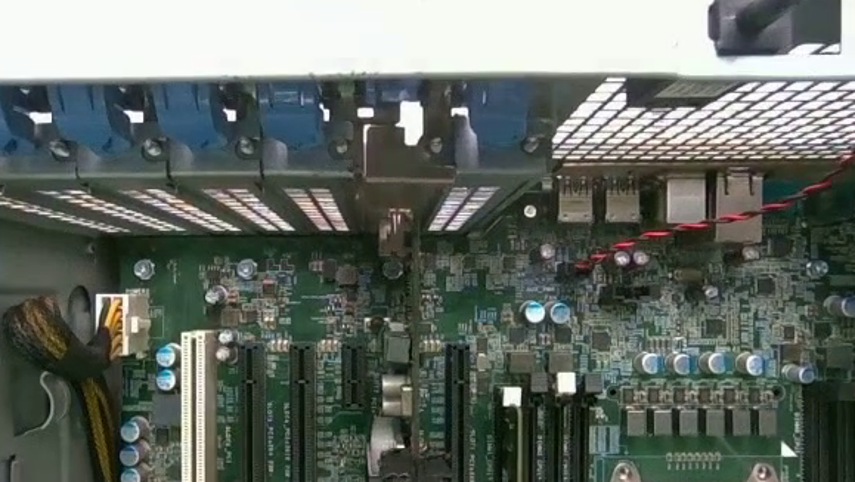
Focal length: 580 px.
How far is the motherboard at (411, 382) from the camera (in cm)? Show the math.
Actual size ~ 27.7 cm
Opposite edges: (125, 366), (810, 405)
Size in the image = sqrt((810 - 125)**2 + (405 - 366)**2) = 686 px
Distance = focal length * actual size / size in the image = 580 * 27.7 / 686 = 23.4 cm
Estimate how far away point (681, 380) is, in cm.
23.2
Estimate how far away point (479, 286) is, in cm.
23.3
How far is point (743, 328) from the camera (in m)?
0.232
